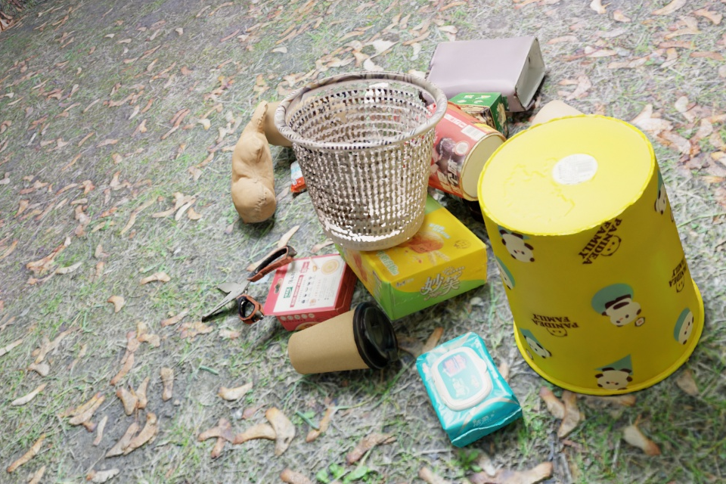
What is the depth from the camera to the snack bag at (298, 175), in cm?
134.0
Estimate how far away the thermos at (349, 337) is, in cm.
95.6
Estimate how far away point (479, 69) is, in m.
1.209
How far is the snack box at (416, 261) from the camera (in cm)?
101.9
